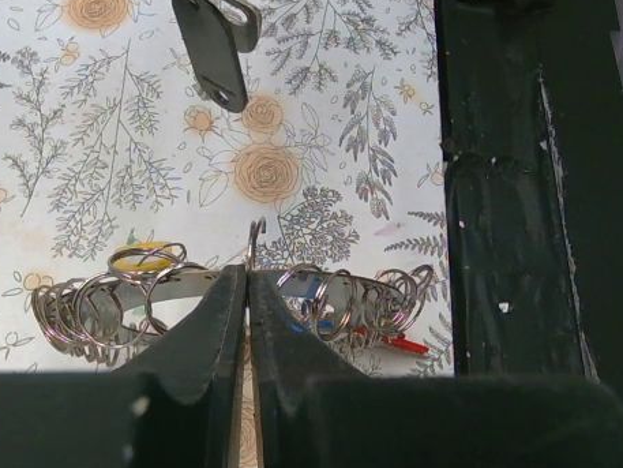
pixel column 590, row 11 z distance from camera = 39.9 centimetres
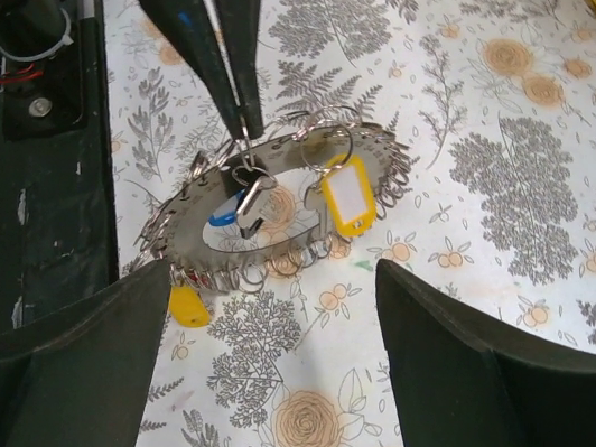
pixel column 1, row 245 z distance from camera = 31.6 centimetres
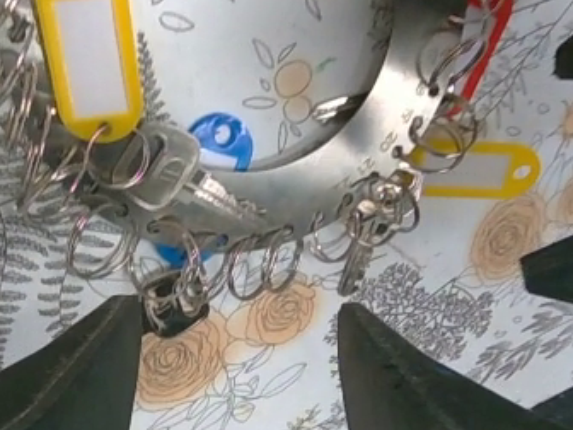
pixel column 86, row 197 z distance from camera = 18.4 centimetres
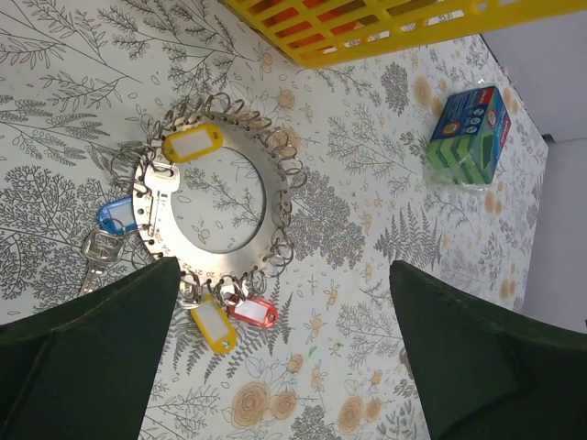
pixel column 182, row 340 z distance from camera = 27.6 centimetres
